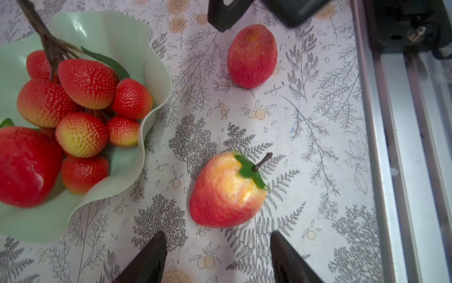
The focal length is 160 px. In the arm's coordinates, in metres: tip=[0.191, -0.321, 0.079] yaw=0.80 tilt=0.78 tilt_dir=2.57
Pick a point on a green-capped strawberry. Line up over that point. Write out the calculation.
Green-capped strawberry: pixel (229, 191)
Spot straight below the gripper: (226, 228)
Offset right in the image: about 0.005 m
Offset up in the image: about 0.026 m
Image right, in the arm's axes = (cos(yaw), sin(yaw)) = (cos(0.80), sin(0.80)) = (0.697, 0.717)
Image up, in the arm's axes = (-sin(yaw), cos(yaw)) = (-0.717, 0.697)
Move = offset right * image right + offset up * image up = 0.005 * (0.697, 0.717) + 0.026 * (-0.717, 0.697) = (-0.015, 0.022) m
Target = tip + move = (0.191, -0.321) + (-0.015, 0.022) = (0.176, -0.299) m
Length of the move = sqrt((-0.015)^2 + 0.022^2) = 0.027 m
Already lined up (within 0.02 m)? 0.027 >= 0.02, so no
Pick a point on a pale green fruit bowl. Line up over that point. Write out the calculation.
Pale green fruit bowl: pixel (110, 33)
Spot straight below the gripper: (226, 228)
Offset right in the image: about -0.116 m
Offset up in the image: about 0.177 m
Image right, in the arm's axes = (cos(yaw), sin(yaw)) = (cos(0.80), sin(0.80)) = (0.697, 0.717)
Image up, in the arm's axes = (-sin(yaw), cos(yaw)) = (-0.717, 0.697)
Move = offset right * image right + offset up * image up = -0.116 * (0.697, 0.717) + 0.177 * (-0.717, 0.697) = (-0.208, 0.040) m
Target = tip + move = (0.191, -0.321) + (-0.208, 0.040) = (-0.017, -0.281) m
Length of the move = sqrt((-0.208)^2 + 0.040^2) = 0.212 m
Already lined up (within 0.02 m)? 0.212 >= 0.02, so no
